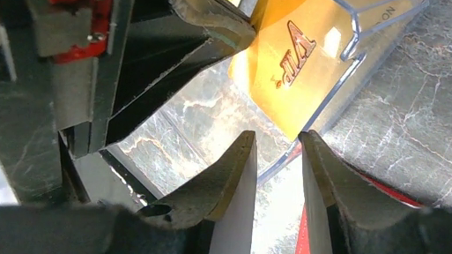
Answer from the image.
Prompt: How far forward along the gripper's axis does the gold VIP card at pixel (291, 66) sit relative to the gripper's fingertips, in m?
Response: About 0.031 meters.

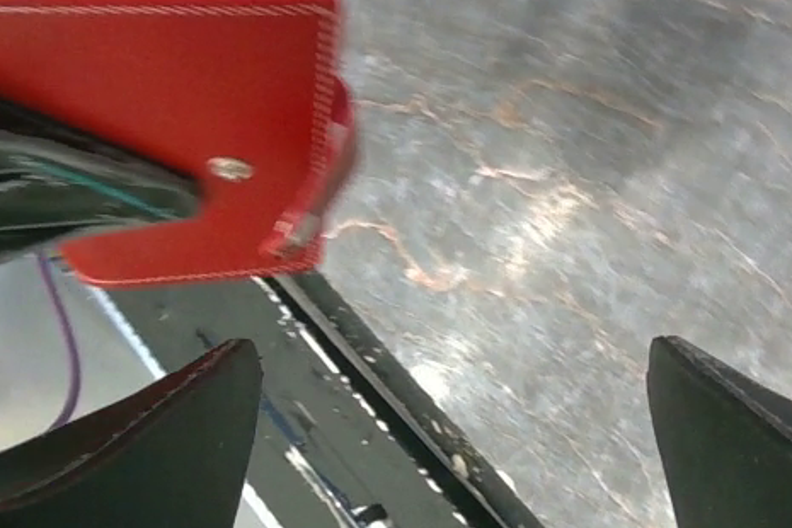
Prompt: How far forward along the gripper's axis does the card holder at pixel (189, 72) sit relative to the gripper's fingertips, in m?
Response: About 0.048 meters.

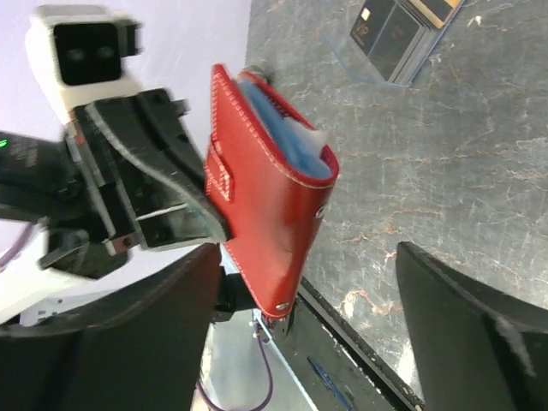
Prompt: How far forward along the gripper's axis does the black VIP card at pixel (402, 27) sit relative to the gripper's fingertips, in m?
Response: About 0.240 meters.

